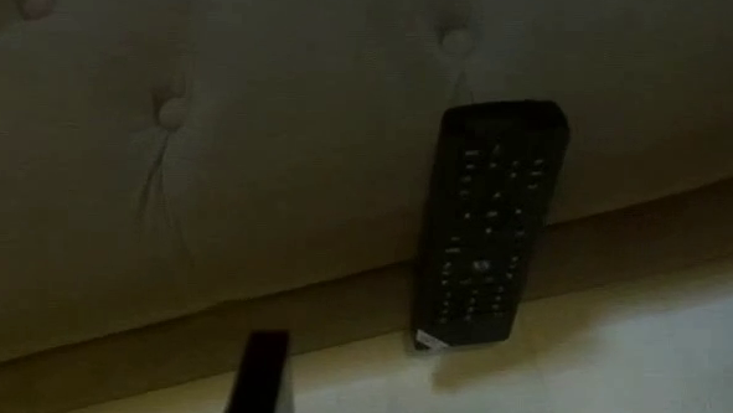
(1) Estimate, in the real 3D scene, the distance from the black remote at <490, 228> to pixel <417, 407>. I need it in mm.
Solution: That's roughly 145 millimetres.
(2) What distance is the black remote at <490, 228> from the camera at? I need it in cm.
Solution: Roughly 41.7 centimetres.
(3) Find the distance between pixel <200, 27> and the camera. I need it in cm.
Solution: Looks like 51.9 centimetres.
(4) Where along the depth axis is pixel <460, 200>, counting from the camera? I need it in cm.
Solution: Close to 40.2 centimetres.
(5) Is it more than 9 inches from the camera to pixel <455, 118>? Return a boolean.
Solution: True
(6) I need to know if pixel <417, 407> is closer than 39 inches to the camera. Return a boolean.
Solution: True
